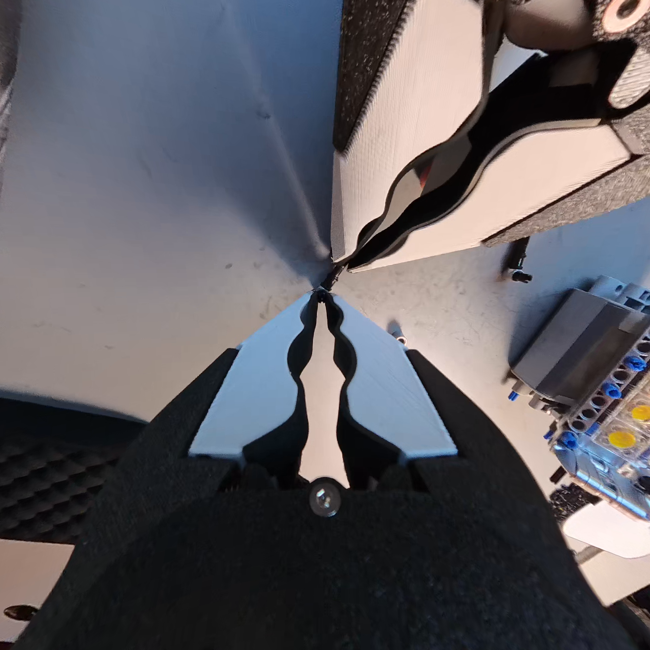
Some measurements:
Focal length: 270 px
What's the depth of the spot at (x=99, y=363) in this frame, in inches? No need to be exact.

7 in

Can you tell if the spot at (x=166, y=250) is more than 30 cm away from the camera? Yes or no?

no

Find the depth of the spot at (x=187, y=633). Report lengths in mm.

38 mm

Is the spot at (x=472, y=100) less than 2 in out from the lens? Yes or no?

no

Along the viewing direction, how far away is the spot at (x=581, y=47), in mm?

66 mm

